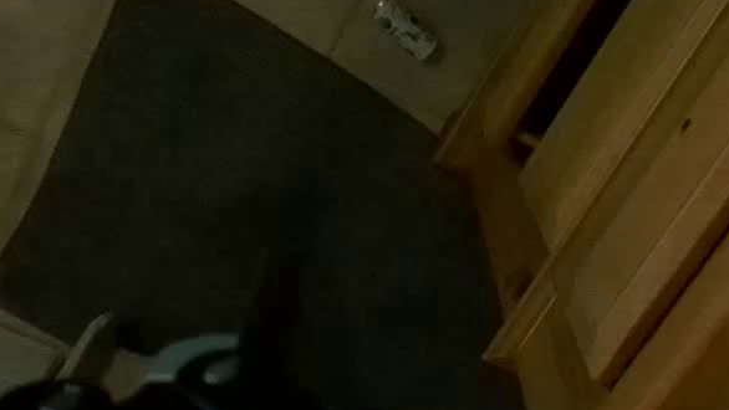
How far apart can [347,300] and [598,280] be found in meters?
0.817

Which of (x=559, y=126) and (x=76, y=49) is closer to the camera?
(x=559, y=126)

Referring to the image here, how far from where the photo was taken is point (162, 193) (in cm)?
137.5

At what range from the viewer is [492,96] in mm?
1082

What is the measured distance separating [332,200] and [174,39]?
32.6 cm

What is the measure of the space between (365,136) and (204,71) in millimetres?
247

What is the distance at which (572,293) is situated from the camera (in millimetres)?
659

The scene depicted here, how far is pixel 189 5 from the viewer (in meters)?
1.267

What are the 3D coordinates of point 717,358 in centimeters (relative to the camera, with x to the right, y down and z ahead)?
(17.1, 7.4, 44.2)

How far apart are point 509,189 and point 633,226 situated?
324mm

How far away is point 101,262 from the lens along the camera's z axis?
142.6cm

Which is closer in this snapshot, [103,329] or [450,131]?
[450,131]

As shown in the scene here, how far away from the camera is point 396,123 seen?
1313 mm

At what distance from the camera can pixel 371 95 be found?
130.1 cm

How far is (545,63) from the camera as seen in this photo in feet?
3.121

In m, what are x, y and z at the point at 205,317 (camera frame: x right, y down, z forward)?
(-0.247, 0.176, 1.445)

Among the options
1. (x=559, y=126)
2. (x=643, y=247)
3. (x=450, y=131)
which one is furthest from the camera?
(x=450, y=131)

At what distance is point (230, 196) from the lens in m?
1.369

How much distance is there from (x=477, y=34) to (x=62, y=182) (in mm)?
653

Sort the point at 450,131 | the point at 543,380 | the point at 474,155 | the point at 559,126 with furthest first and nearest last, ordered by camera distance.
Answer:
1. the point at 450,131
2. the point at 474,155
3. the point at 559,126
4. the point at 543,380

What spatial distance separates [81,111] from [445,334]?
640 millimetres

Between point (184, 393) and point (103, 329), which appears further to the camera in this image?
point (103, 329)

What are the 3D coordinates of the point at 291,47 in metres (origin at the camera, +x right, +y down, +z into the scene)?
(-0.102, -0.223, 1.282)
